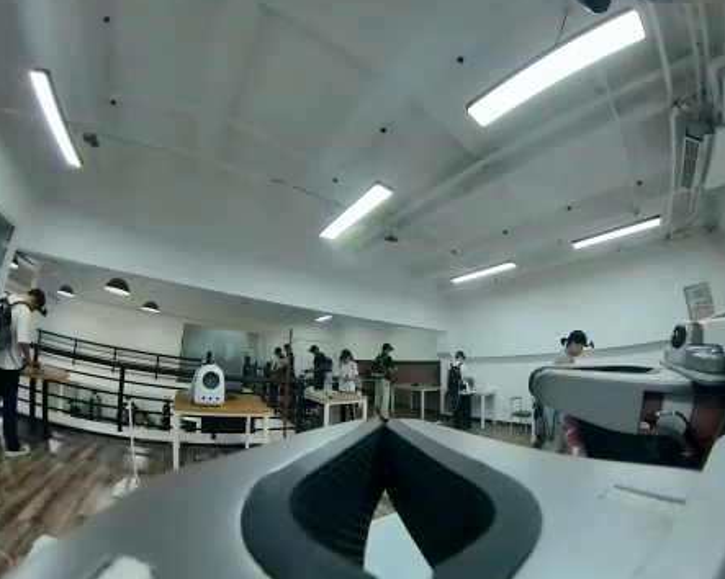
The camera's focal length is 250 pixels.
Measured from the camera, the spot at (310, 154) is 2.80 m away.
Of the spot at (254, 273) and the spot at (547, 166), the lower depth value goes to the spot at (547, 166).
Relative to the camera, the spot at (346, 125) sits at a depth of 2.38 m.
